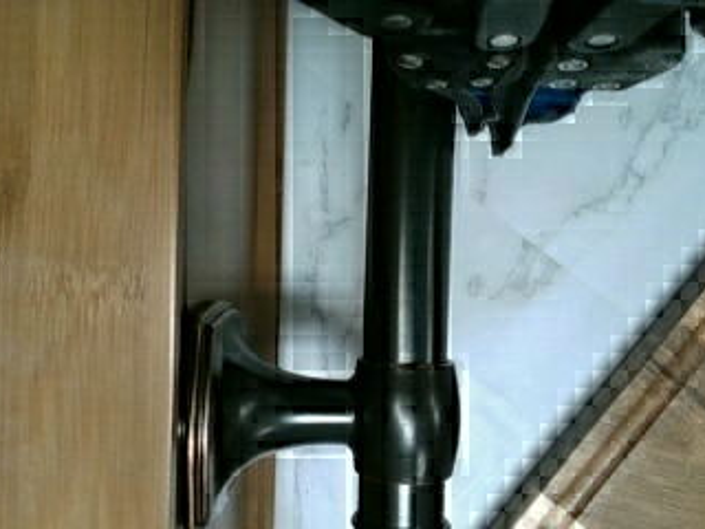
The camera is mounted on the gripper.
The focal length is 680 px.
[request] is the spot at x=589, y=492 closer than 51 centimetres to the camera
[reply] yes
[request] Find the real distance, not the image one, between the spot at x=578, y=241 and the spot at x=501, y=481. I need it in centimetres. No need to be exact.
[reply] 9 centimetres
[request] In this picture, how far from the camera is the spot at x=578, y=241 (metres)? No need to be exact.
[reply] 0.24 metres
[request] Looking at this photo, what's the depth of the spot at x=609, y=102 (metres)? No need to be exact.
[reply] 0.24 metres
